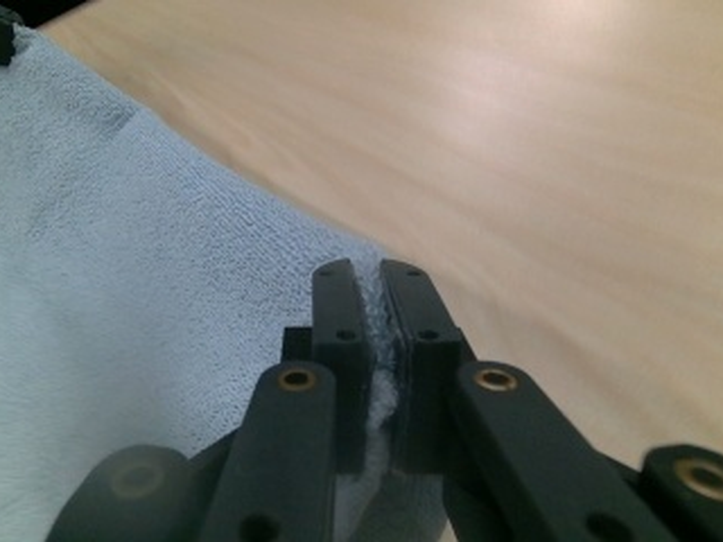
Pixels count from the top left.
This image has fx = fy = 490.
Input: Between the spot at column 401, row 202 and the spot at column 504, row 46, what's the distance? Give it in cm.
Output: 15.4
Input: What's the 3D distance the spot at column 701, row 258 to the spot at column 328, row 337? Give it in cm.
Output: 18.9
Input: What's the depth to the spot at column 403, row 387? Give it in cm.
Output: 8.1
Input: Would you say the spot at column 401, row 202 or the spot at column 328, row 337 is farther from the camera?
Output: spot at column 401, row 202
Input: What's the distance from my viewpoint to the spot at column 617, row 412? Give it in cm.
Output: 17.2
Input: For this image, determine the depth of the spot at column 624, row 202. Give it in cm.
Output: 22.9
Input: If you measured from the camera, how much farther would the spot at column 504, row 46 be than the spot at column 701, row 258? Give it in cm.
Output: 12.1
